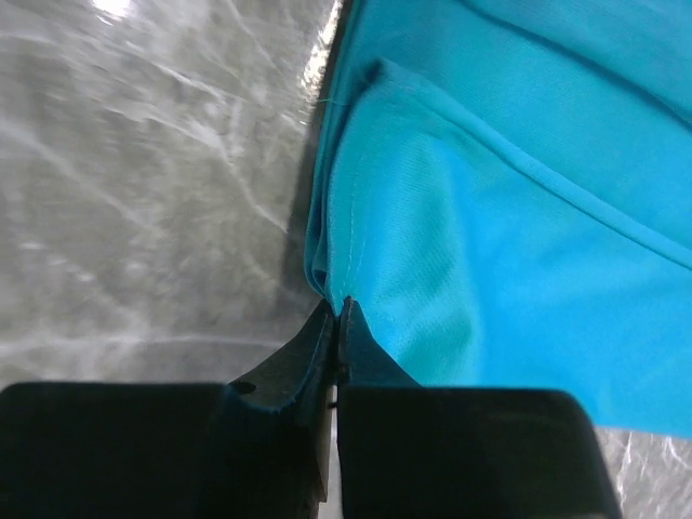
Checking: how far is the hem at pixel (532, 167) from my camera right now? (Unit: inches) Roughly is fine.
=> About 7 in
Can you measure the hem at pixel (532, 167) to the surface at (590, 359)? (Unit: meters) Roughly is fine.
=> About 0.11 m
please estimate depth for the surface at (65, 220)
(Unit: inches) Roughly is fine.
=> About 5 in
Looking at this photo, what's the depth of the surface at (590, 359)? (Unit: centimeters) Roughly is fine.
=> About 22 cm
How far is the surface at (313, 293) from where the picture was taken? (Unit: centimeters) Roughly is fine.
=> About 16 cm
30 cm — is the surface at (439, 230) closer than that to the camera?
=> Yes
